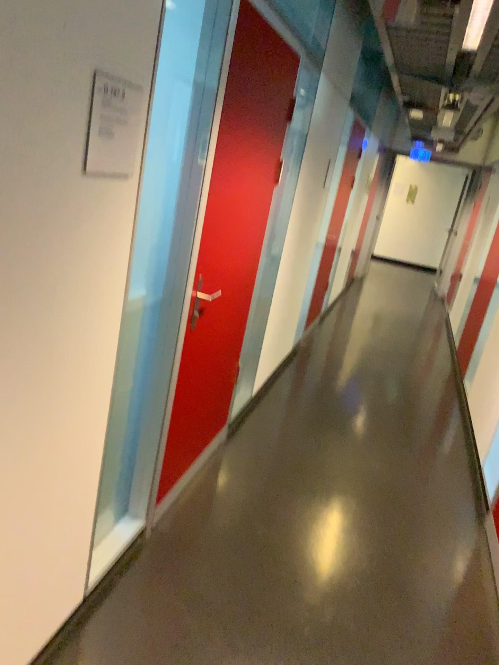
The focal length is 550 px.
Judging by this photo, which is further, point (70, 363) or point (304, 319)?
point (304, 319)

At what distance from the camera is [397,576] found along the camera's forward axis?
2426mm

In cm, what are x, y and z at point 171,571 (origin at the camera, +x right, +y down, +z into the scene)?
(-31, 98, 219)

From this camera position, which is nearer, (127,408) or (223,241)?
(127,408)

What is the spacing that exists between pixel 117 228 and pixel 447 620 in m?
2.01

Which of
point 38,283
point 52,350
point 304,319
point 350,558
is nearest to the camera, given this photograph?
point 38,283

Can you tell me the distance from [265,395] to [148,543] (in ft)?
6.09

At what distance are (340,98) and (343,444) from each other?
253 cm

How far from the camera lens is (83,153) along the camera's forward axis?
121 cm

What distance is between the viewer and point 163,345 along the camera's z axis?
211 centimetres

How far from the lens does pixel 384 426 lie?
3.94m

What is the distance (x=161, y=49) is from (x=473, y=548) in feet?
8.60

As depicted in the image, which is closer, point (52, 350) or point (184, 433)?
point (52, 350)

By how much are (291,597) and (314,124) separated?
9.02 feet

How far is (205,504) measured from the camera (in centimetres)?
267

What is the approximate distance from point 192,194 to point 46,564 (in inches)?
49.2

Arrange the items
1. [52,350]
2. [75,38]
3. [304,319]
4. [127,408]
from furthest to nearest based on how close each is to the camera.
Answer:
[304,319], [127,408], [52,350], [75,38]

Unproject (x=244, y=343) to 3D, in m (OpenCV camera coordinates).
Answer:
(-0.03, 0.10, 3.24)

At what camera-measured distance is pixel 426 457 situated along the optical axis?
356cm

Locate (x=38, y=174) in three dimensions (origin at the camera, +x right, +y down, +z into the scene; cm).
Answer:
(-42, -30, 110)

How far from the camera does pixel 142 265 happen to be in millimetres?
1903

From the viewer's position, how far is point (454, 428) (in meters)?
4.04

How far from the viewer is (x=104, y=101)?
1.23m
